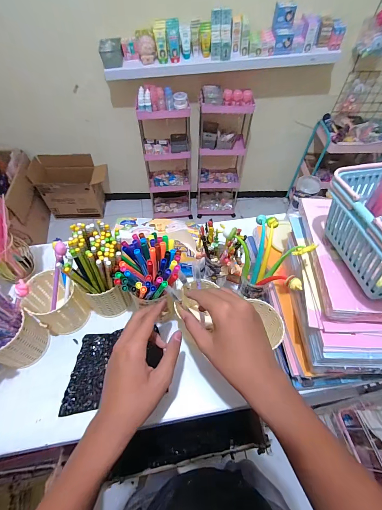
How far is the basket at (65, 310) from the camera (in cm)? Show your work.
Edges: (29, 279), (82, 327)
Actual size ≈ 12.9 cm
Size in the image = √((82 - 29)² + (327 - 279)²) = 72 px
Focal length ≈ 260 px
Distance from the camera = focal length · actual size / size in the image = 260 · 12.9 / 72 = 46.6 cm
